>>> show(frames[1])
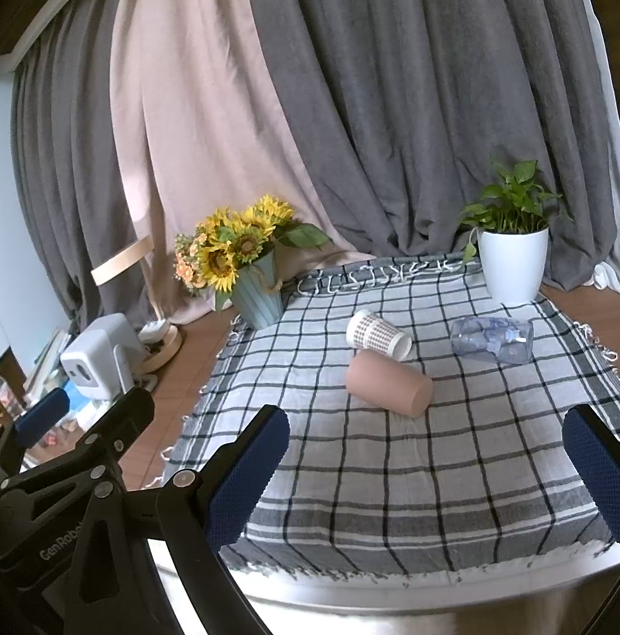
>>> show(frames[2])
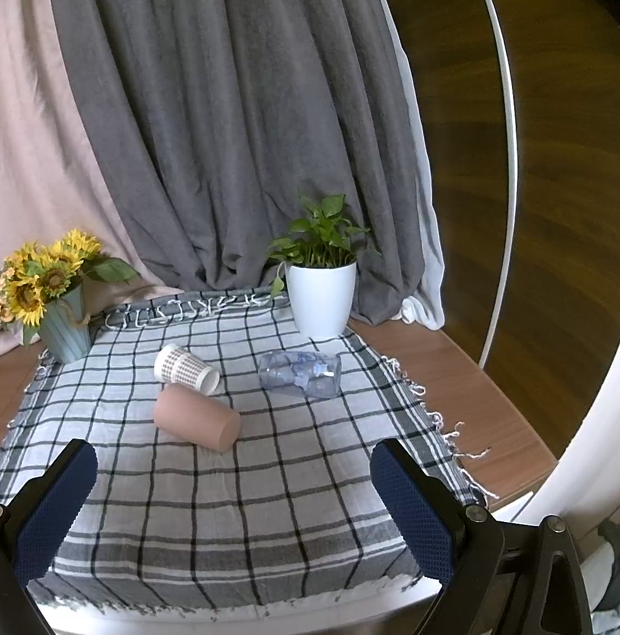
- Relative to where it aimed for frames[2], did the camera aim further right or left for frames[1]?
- left
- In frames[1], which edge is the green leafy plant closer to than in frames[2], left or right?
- right
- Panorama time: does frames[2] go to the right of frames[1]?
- yes
